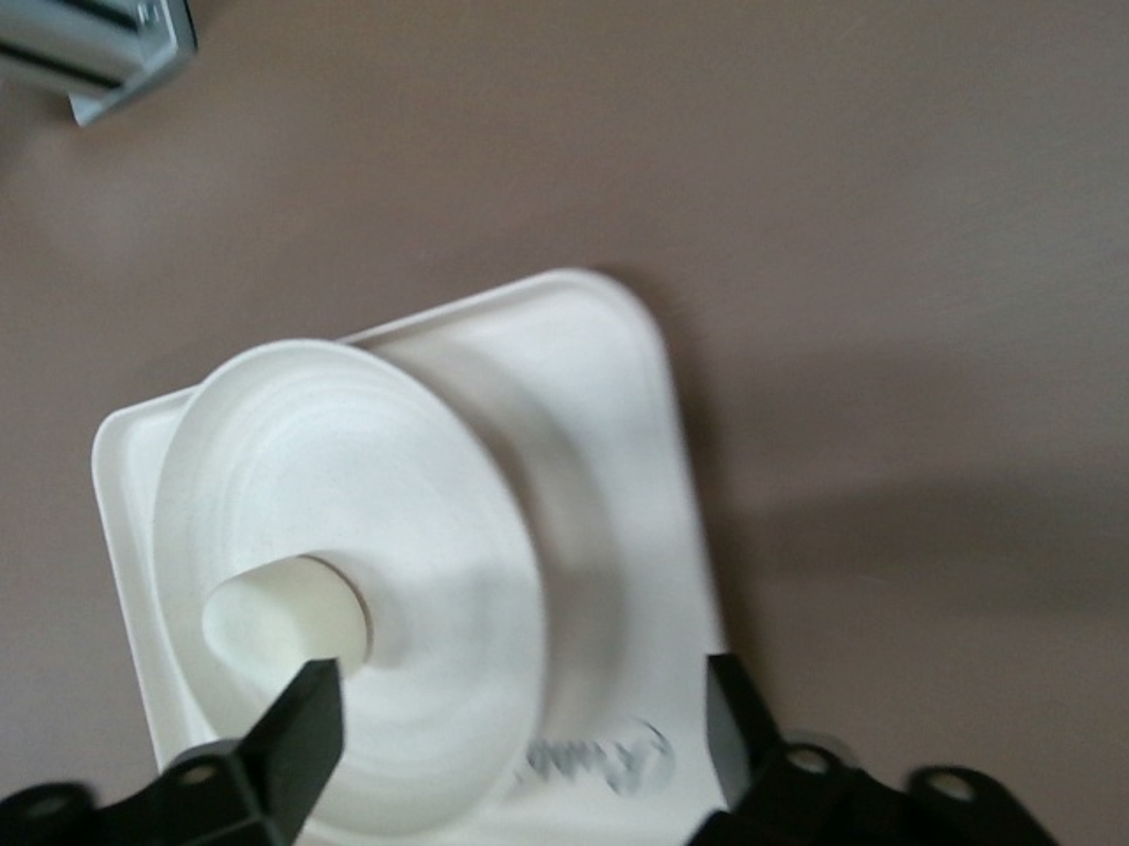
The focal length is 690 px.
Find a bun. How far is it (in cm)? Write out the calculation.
Location: (283, 617)
Edge pixels: (208, 644), (363, 605)
Size in the image = √((363 − 208)² + (644 − 605)²) = 160 px
Physical size ≈ 6.2 cm
Depth = focal length × physical size / size in the image = 690 × 6.2 / 160 = 26.7 cm
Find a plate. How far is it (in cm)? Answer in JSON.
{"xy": [388, 510], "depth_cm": 27.2}
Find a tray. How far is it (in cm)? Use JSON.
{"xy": [618, 406], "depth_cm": 22.5}
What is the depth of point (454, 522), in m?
0.259
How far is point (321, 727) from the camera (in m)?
0.138
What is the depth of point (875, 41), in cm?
18.3
